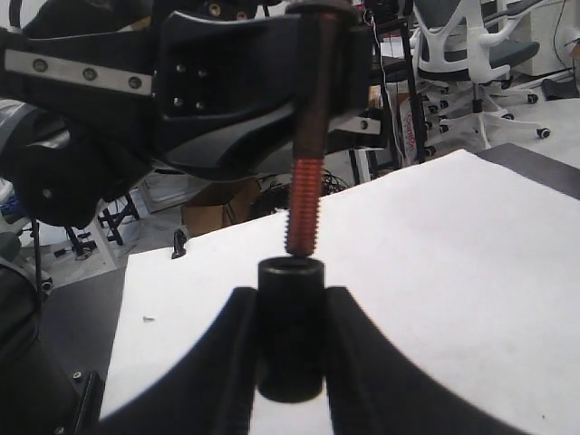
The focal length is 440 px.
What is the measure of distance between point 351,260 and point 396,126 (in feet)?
6.270

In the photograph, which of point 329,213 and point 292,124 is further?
point 329,213

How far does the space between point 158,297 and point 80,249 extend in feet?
7.317

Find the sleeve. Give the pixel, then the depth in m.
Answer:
[290,353], 0.109 m

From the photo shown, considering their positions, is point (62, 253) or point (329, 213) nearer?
point (329, 213)

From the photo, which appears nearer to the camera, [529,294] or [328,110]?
[328,110]

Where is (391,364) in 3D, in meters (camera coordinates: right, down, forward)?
(0.018, 0.030, 0.080)

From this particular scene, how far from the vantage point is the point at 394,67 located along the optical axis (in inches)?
80.07

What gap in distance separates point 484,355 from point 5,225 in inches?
93.26

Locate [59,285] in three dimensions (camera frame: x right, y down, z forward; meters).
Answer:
(-1.164, 0.442, 2.243)

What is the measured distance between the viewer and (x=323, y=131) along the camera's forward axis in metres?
0.115

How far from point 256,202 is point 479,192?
5.180 ft

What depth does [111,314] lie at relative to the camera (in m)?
0.587

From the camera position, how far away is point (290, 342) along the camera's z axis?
0.356 feet

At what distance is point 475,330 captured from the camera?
0.408 m

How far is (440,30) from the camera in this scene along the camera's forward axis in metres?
2.197

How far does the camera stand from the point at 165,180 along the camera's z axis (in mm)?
3333

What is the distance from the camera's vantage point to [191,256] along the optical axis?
2.208 feet
